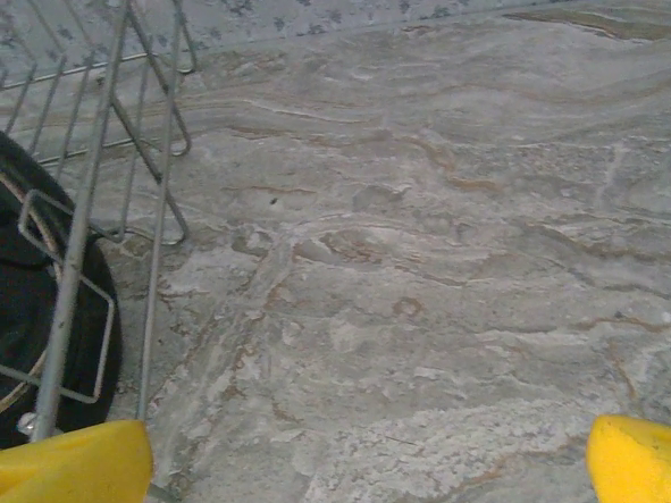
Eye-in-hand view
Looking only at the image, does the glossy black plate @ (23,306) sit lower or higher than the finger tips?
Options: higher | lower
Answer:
higher
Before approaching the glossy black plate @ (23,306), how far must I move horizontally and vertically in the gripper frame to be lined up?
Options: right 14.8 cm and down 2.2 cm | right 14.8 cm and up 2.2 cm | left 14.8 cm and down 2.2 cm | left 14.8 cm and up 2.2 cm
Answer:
left 14.8 cm and down 2.2 cm
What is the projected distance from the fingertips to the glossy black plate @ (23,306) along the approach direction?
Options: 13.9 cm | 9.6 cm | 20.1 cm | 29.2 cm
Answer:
9.6 cm
